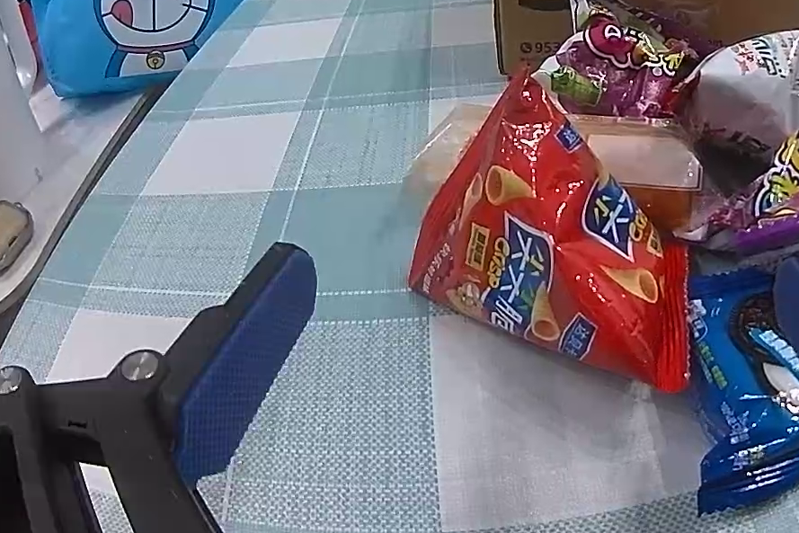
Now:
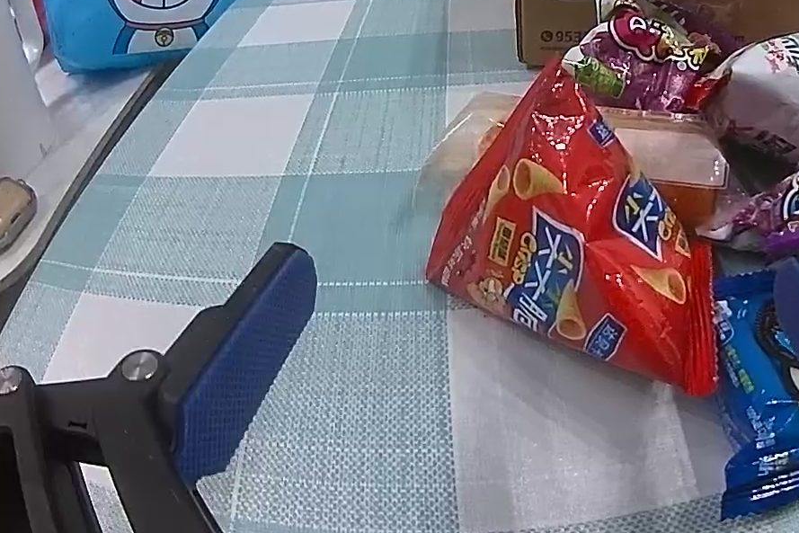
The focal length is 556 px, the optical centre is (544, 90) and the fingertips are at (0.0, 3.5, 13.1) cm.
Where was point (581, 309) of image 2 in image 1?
[554, 310]
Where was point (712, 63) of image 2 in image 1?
[688, 68]
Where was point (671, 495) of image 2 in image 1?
[650, 491]
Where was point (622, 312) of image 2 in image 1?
[593, 311]
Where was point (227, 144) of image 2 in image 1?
[217, 162]
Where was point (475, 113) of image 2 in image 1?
[454, 124]
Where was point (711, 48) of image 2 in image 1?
[687, 54]
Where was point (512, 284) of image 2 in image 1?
[488, 288]
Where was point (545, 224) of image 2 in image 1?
[516, 228]
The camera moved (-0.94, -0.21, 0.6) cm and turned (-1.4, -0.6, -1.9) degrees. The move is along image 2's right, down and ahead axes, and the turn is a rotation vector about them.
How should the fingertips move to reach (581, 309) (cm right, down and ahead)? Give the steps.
Match in image 1: (554, 310)
Lens distortion: too large to triangulate
Depth ≈ 16.8 cm
Right of the camera ≈ 1.2 cm
Down from the camera ≈ 7.0 cm
From the fingertips = (right, down, depth) - fingertips = (1.2, 7.0, 16.8) - (0.0, 3.5, 13.1) = (1.2, 3.5, 3.7) cm
Is that point where the fingertips would close? no
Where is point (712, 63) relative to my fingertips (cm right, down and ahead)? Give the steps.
Match in image 1: (688, 68)
Lens distortion: too large to triangulate
Depth ≈ 33.4 cm
Right of the camera ≈ 10.4 cm
Down from the camera ≈ -1.7 cm
From the fingertips = (right, down, depth) - fingertips = (10.4, -1.7, 33.4) - (0.0, 3.5, 13.1) = (10.4, -5.2, 20.3) cm
Is that point where the fingertips would close? no
